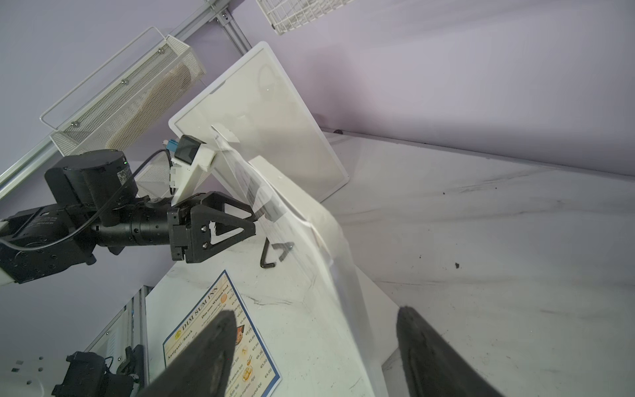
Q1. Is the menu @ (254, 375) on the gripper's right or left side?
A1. Going by the photo, left.

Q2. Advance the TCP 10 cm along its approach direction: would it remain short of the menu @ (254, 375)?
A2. Yes.

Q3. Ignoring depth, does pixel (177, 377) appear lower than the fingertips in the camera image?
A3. Yes.

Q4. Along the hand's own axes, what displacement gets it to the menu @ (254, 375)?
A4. Move the gripper 9.8 cm to the left, 32.5 cm down and 14.0 cm forward.

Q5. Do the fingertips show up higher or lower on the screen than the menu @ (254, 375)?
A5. In the photo, the fingertips appear higher than the menu @ (254, 375).

